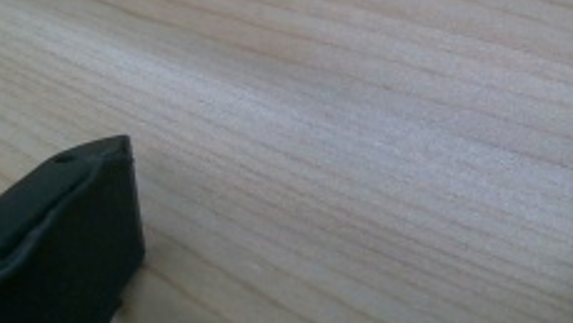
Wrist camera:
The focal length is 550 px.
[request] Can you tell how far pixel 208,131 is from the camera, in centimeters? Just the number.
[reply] 12.3
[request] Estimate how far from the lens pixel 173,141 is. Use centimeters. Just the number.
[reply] 12.3
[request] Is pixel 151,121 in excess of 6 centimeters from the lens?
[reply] Yes
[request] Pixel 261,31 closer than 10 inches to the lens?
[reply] Yes
